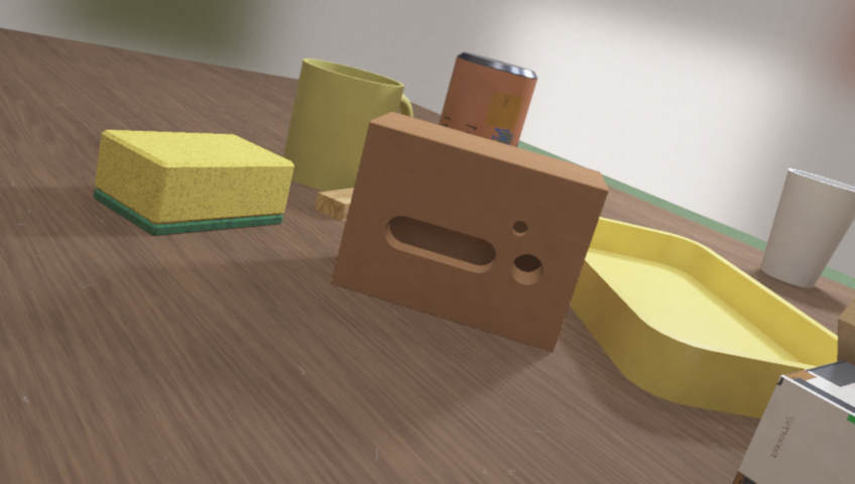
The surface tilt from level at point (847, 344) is 45°.
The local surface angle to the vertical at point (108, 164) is 0°.
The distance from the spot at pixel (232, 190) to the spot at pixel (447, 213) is 12.8 centimeters.
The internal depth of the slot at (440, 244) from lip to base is 1.3 centimeters.
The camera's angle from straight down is 73°.
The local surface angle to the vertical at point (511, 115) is 0°.
